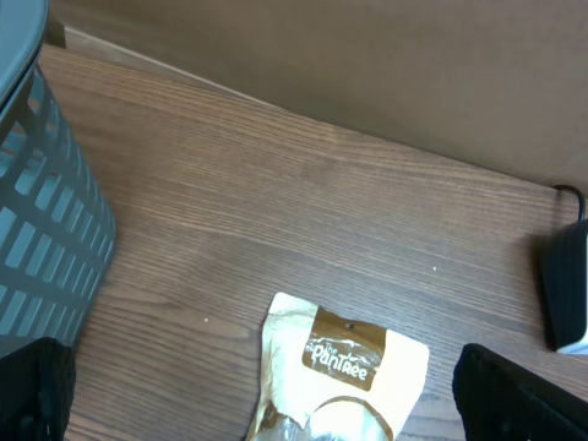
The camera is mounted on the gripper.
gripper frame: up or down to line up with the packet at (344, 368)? down
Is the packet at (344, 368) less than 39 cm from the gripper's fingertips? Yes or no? yes
